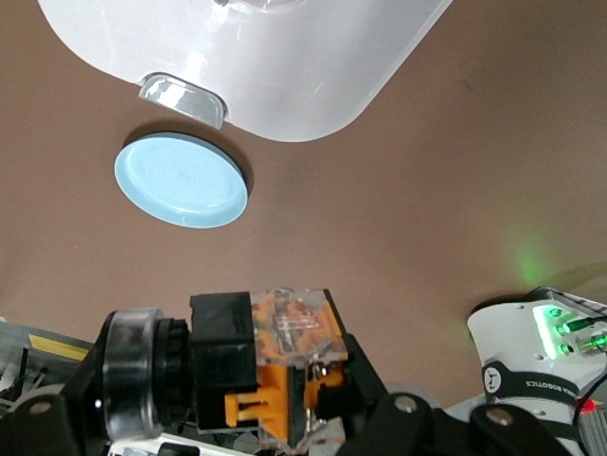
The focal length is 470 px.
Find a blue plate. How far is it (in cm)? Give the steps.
Location: (176, 176)
Opposite edges: (116, 157), (246, 201)
Size in the image = √((246 - 116)² + (201 - 157)²) = 137 px
Real size ≈ 18.5 cm
Depth = focal length · real size / size in the image = 470 · 18.5 / 137 = 63.5 cm
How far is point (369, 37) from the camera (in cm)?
29.1
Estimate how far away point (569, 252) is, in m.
0.648
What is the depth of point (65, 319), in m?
1.146
